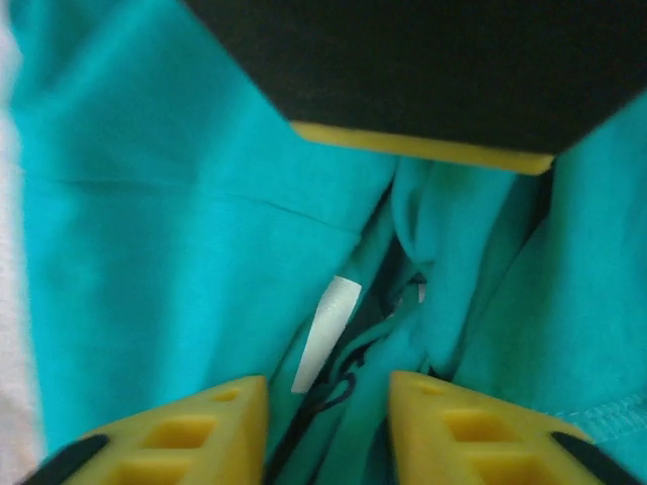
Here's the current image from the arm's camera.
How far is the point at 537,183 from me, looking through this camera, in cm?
8.7 cm
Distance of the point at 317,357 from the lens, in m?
0.103 m
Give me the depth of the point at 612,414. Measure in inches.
3.1 in
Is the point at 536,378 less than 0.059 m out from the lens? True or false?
false
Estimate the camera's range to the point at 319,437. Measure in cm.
9.6 cm
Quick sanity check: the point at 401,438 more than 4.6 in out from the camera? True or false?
false
